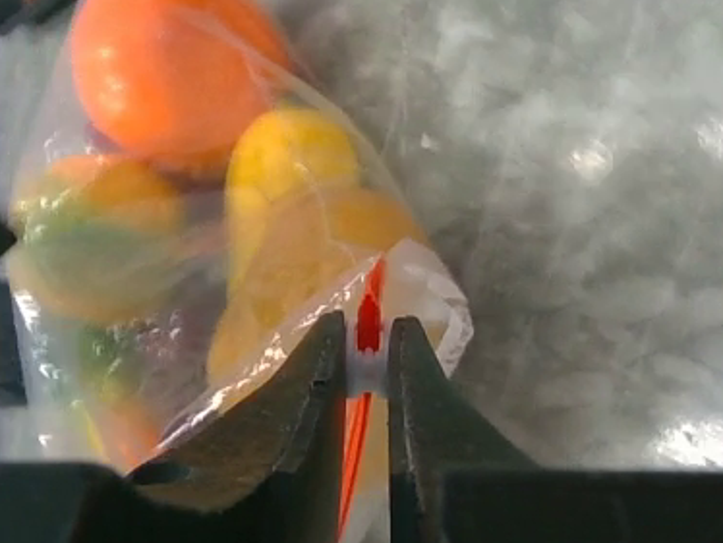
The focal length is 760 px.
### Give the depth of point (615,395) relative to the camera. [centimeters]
20.7 centimeters or so.

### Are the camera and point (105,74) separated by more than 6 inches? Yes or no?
yes

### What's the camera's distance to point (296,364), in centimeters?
11.9 centimeters or so.

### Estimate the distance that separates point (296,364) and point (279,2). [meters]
Just about 0.240 meters.

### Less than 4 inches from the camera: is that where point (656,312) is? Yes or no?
no

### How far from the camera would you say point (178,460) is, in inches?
That's 3.2 inches.

